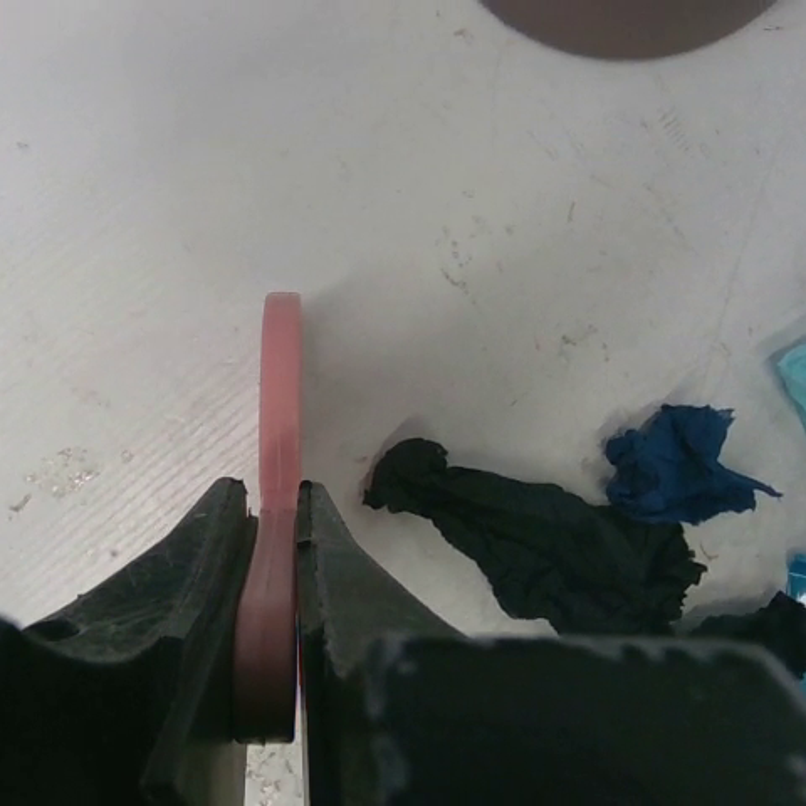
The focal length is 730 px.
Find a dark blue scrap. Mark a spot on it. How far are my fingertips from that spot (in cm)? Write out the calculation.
Where the fingertips would meet: pixel (273, 494), depth ≈ 14.9 cm
Dark blue scrap: pixel (670, 486), depth ≈ 26.4 cm
Forward = object depth - fingertip depth = 26.4 - 14.9 = 11.5 cm
Right of the fingertips ≈ 14.1 cm
Down from the fingertips ≈ 1.0 cm
Total distance = √(forward² + right² + down²) = √(11.5² + 14.1² + 1.0²) = 18.2 cm
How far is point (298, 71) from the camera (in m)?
0.287
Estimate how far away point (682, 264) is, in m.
0.280
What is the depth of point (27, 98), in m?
0.292
